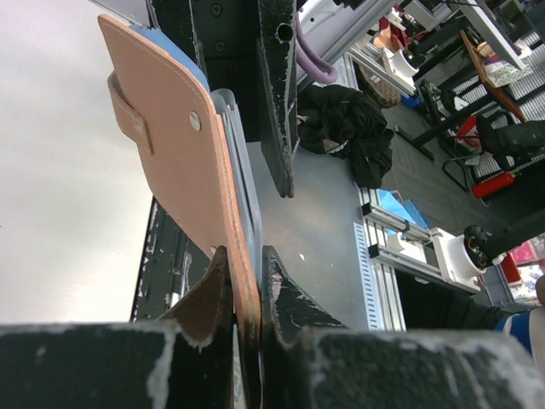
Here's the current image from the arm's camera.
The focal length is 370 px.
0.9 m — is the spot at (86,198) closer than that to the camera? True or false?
True

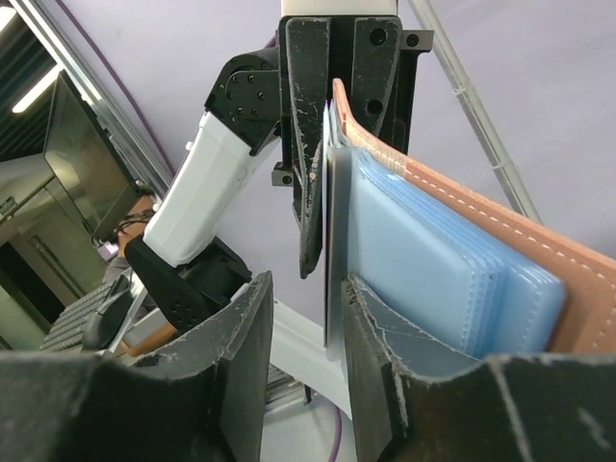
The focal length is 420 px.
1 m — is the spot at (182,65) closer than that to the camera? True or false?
True

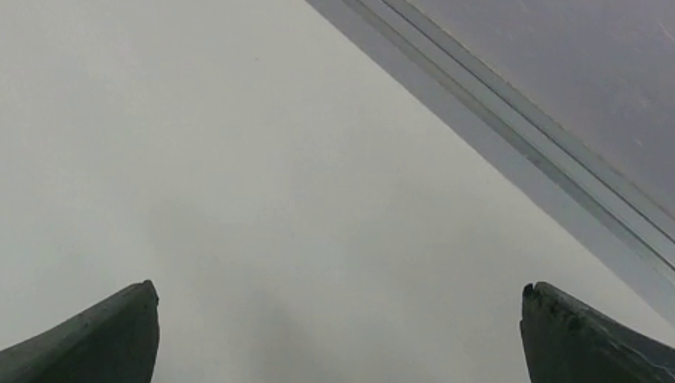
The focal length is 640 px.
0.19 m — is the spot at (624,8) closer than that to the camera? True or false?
False

